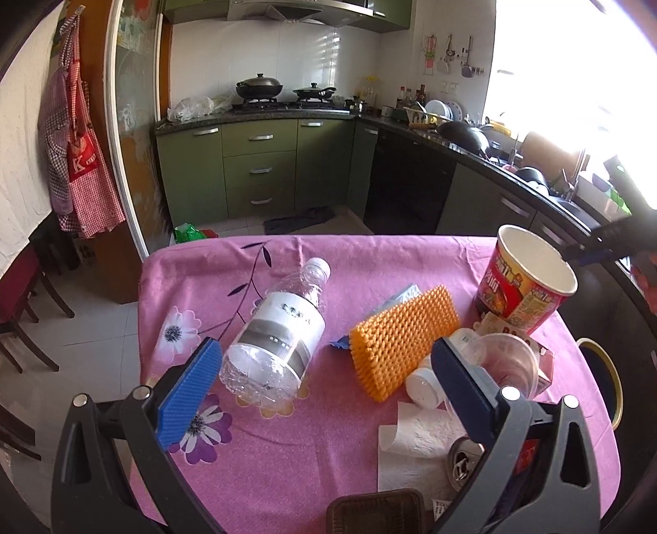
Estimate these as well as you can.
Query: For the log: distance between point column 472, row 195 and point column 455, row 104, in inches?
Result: 34.9 in.
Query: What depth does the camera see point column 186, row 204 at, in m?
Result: 1.389 m.
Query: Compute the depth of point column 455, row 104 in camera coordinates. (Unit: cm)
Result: 119.9 cm.
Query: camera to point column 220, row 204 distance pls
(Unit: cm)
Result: 149.0 cm.
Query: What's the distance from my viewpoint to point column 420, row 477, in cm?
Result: 14.3 cm.
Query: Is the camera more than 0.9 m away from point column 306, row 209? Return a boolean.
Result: True
